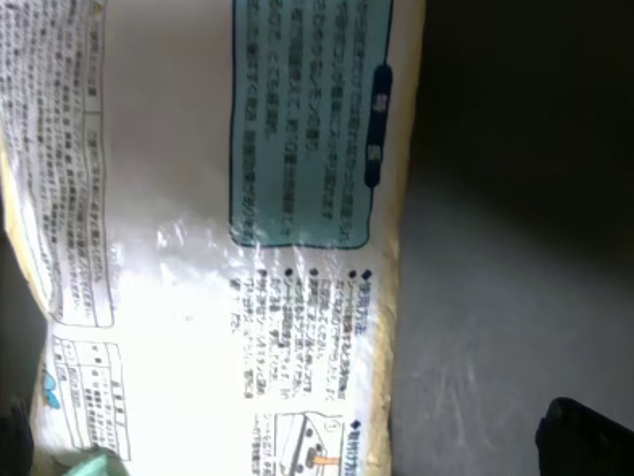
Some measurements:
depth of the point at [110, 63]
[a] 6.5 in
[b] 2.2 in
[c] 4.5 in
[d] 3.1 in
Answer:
[c]
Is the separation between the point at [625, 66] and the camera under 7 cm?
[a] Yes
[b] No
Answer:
[b]
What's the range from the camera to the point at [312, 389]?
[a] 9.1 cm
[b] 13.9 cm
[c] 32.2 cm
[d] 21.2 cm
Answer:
[b]
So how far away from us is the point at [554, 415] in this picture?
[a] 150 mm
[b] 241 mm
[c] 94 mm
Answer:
[c]
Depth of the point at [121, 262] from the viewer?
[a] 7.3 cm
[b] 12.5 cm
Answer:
[b]
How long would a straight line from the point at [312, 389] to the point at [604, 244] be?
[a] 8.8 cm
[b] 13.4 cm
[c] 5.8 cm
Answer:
[a]
